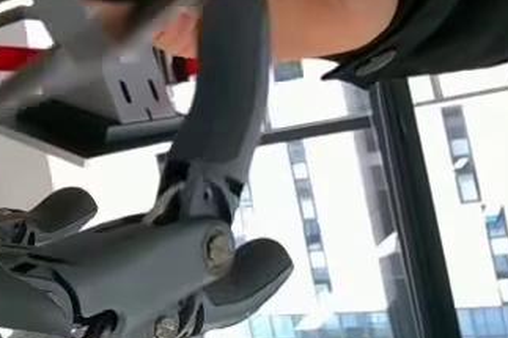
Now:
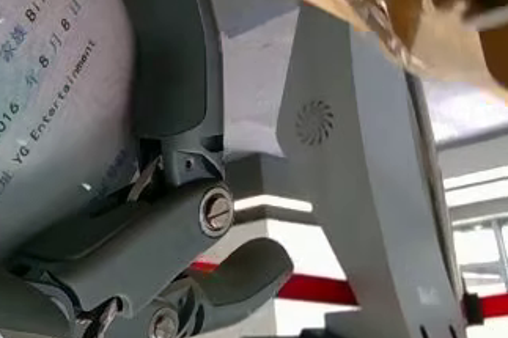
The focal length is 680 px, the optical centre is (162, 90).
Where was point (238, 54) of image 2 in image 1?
out of view
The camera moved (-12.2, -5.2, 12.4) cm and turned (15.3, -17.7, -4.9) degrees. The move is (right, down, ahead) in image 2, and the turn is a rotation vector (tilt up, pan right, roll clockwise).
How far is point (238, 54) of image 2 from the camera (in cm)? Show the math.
Same point in image 1: out of view, so can't triangulate
Depth ~ 218.1 cm
